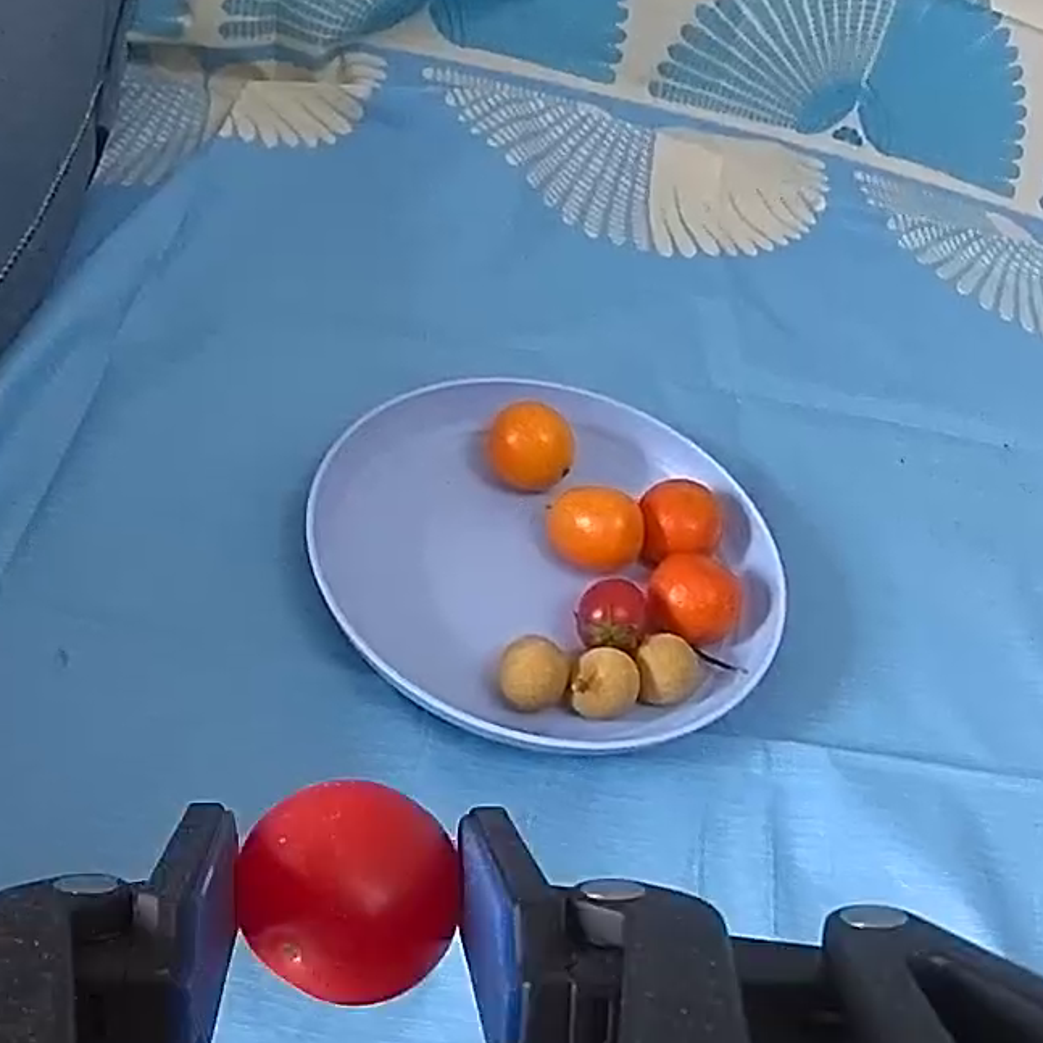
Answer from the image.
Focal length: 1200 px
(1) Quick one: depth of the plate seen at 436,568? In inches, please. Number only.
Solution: 19.0
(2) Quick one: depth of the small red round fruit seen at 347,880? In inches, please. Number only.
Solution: 5.3
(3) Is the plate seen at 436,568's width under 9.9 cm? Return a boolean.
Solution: false
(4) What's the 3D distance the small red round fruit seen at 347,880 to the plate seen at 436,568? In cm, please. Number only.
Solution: 35.0
